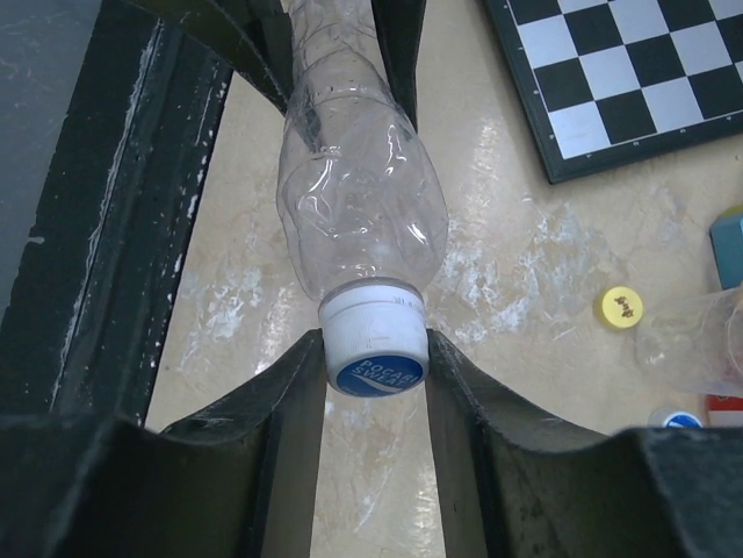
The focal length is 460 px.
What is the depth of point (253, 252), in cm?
33.2
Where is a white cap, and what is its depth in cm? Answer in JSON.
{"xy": [375, 337], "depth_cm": 12.4}
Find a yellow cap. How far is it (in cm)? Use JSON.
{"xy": [618, 307], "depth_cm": 31.4}
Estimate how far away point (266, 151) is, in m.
0.342
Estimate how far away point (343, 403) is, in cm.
31.7
